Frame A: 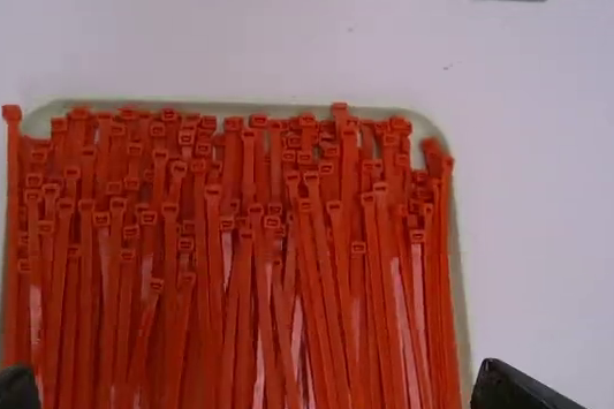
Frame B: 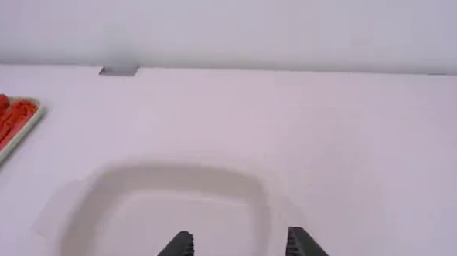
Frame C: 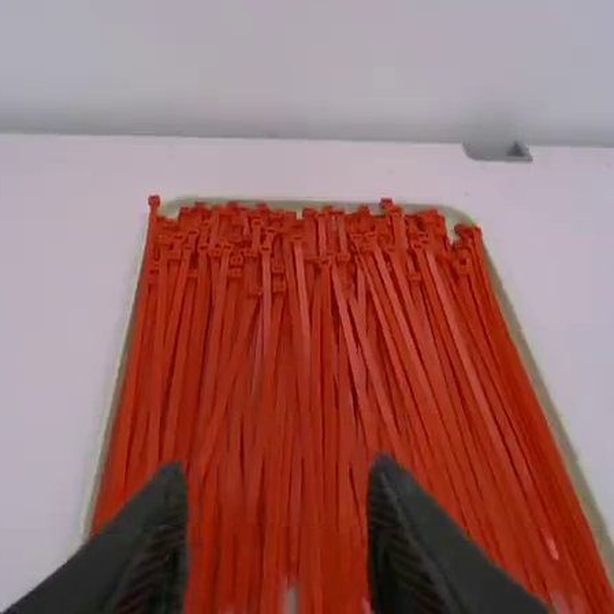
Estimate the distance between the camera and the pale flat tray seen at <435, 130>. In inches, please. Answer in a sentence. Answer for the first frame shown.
The camera sees the pale flat tray seen at <435, 130> at a depth of 11.1in.

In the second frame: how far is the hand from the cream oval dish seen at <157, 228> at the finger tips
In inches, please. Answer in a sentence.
The cream oval dish seen at <157, 228> sits 9.3in from the gripper's fingertips.

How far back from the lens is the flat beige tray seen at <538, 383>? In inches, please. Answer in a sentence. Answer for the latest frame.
The depth at the flat beige tray seen at <538, 383> is 13.1in.

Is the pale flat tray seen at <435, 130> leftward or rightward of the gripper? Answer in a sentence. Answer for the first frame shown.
Compared with the jaws, the pale flat tray seen at <435, 130> is off to the right.

